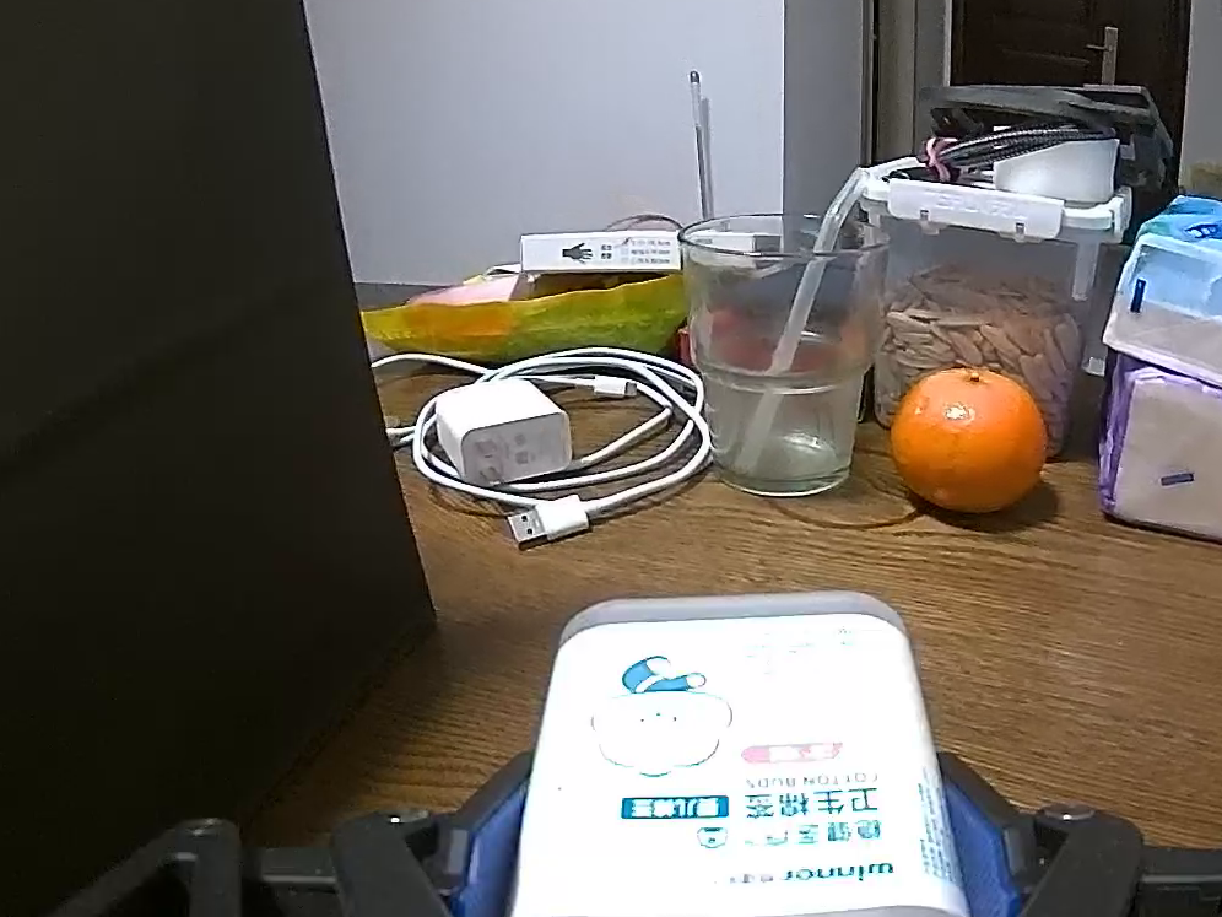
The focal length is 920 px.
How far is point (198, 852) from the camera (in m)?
0.08
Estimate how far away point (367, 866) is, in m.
0.09
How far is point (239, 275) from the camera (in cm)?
20.1
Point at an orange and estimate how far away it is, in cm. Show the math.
Position in the image: (966, 433)
Endpoints: (891, 440), (1047, 440)
Apparent size = 1047 - 891 = 156 px
Actual size: about 6.4 cm
Distance = focal length * actual size / apparent size = 920 * 6.4 / 156 = 37.7 cm
